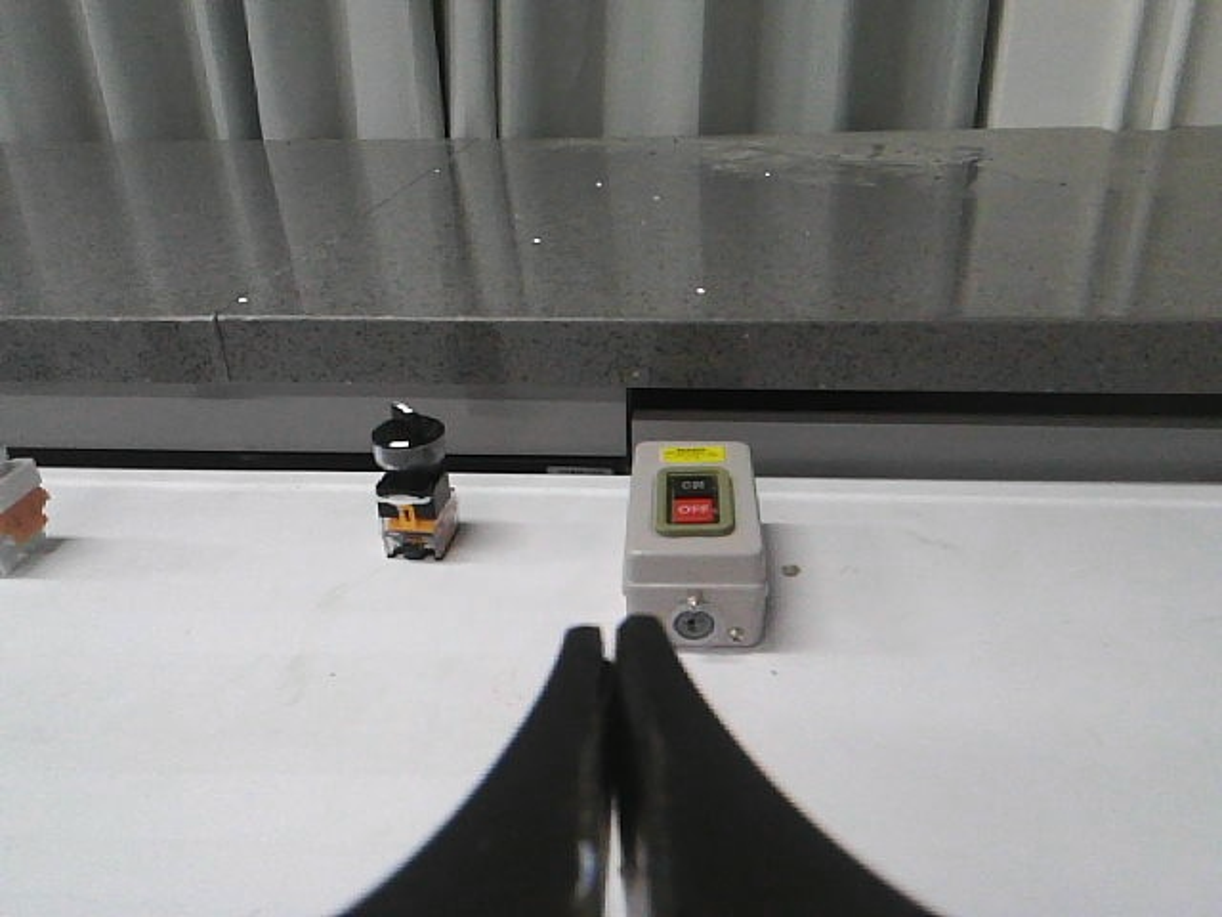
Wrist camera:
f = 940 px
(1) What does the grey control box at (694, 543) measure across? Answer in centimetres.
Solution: 5.5
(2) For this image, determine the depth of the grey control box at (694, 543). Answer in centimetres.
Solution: 38.1
